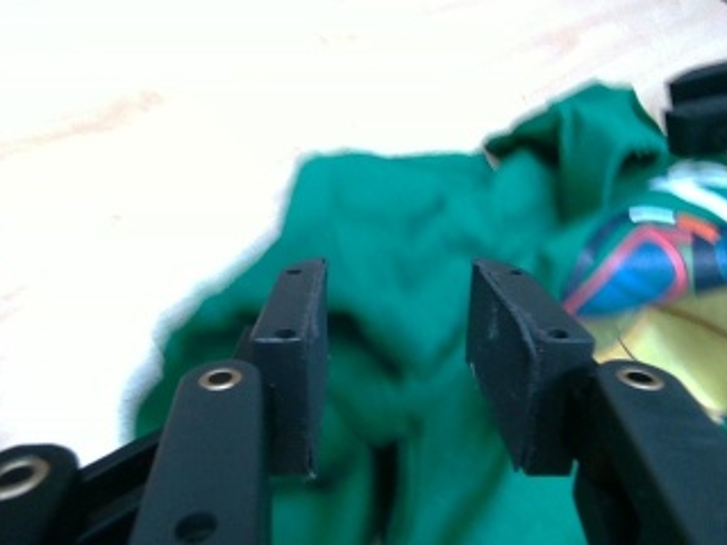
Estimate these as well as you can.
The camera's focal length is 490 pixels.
Distance from camera: which is greater, the spot at pixel column 194, row 334 or the spot at pixel column 253, row 73? spot at pixel column 253, row 73
Need depth of the spot at pixel column 67, row 353 from the camera. I need it in centimetres. Just the number. 16.5
Say whether the spot at pixel column 512, row 434 sits closer to the lens than the spot at pixel column 391, row 502 does. Write 1 for yes and 0 for no. 1
Tell me if the spot at pixel column 444, row 391 is farther away than the spot at pixel column 482, row 180. Write 1 for yes and 0 for no. 0
how far apart the spot at pixel column 253, row 73 and the spot at pixel column 512, row 434
I need it in centimetres. Just the number. 23.3
